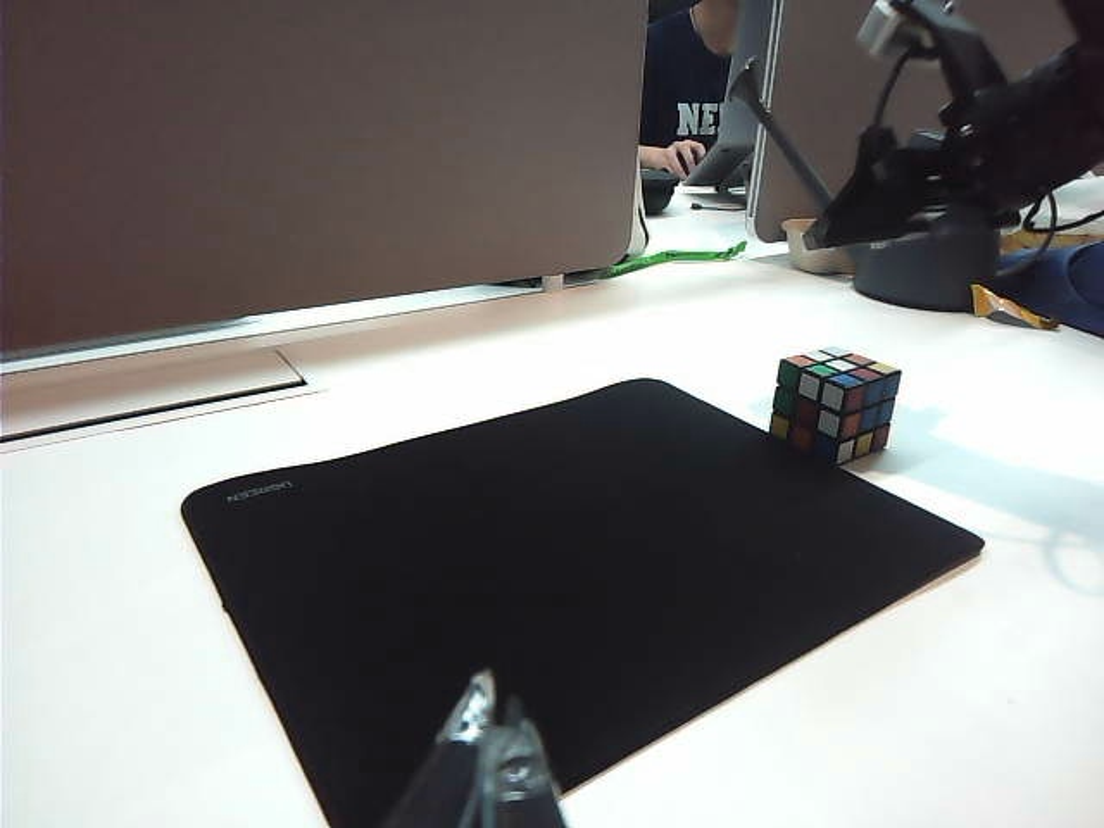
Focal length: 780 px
the cube at (x=834, y=395) est. width (cm) = 7.6
measured depth of the cube at (x=834, y=395) (cm) = 50.6
